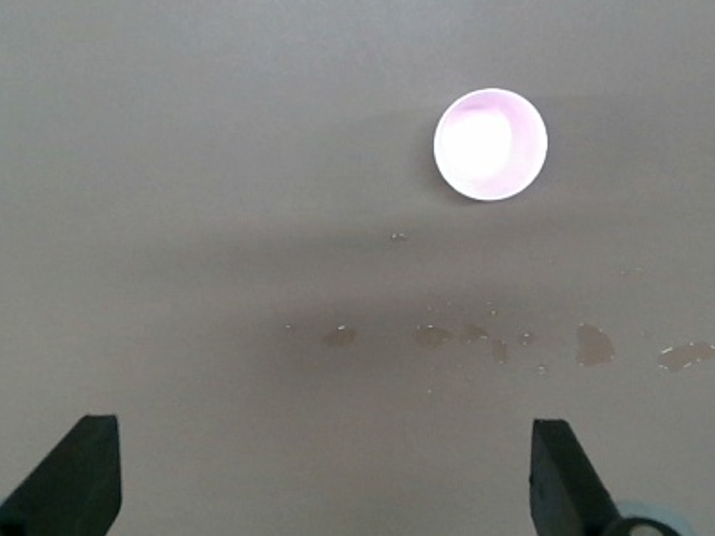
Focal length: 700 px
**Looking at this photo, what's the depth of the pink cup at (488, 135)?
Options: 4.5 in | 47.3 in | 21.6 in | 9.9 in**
21.6 in

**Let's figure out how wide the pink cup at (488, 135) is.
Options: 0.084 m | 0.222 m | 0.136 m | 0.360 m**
0.084 m

